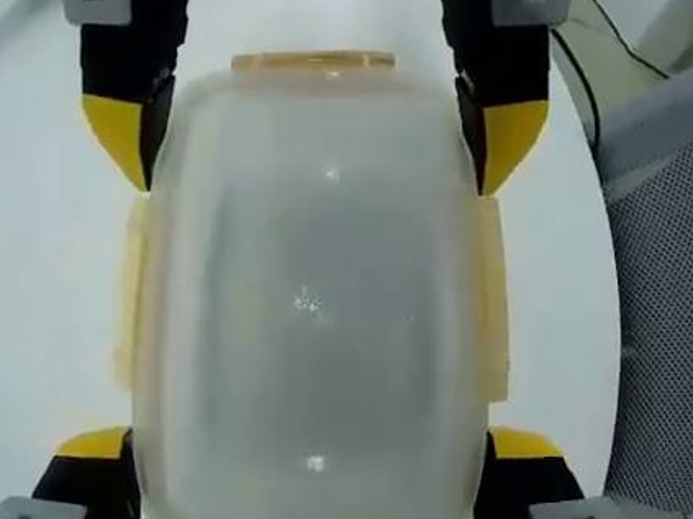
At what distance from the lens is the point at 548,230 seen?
0.591ft

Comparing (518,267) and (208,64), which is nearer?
(518,267)

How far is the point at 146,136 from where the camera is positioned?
0.089 m

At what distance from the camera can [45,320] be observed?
0.515 ft

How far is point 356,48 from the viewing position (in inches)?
8.16

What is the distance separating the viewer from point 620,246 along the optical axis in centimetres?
19.9

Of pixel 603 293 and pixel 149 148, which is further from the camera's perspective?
pixel 603 293

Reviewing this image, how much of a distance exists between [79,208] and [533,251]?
11.01 inches

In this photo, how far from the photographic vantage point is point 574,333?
166 mm

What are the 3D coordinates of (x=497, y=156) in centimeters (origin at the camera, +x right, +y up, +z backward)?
(4.6, 3.1, -9.5)

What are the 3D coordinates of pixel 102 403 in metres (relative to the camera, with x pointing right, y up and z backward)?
(-0.137, -0.081, -0.148)

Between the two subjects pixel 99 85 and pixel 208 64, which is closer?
pixel 99 85

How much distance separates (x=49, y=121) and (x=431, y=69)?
0.303 meters

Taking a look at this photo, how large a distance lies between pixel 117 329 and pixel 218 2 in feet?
0.882

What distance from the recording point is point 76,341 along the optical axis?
6.12 inches

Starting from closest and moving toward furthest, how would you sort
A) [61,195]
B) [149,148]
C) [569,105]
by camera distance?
1. [149,148]
2. [61,195]
3. [569,105]

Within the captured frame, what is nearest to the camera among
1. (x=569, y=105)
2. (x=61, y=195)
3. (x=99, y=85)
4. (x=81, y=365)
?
(x=99, y=85)

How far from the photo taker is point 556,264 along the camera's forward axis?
17.5cm

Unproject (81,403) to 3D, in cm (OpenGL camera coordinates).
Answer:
(-15.5, -8.5, -14.7)

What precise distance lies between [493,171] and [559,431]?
15.5 cm

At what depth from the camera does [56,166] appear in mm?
183

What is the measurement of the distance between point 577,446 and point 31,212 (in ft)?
1.302

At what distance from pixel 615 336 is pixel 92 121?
0.276 meters
